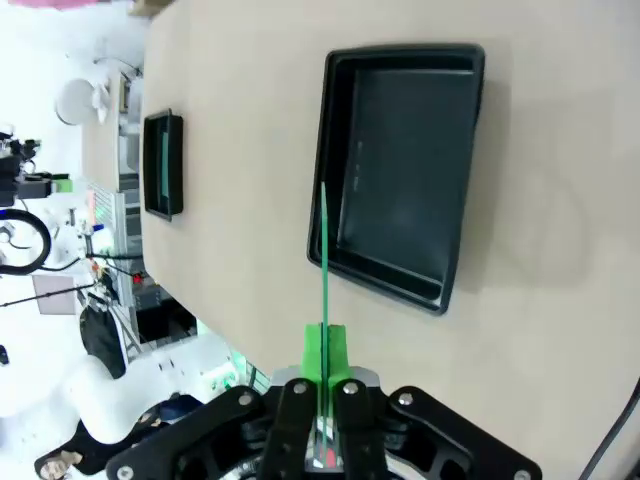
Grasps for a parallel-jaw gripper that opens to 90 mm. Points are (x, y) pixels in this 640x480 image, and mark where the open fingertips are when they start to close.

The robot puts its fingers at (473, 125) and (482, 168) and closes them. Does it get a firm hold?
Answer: No

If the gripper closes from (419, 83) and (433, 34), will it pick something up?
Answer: Yes

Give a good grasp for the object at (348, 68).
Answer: [[454, 178], [489, 186]]

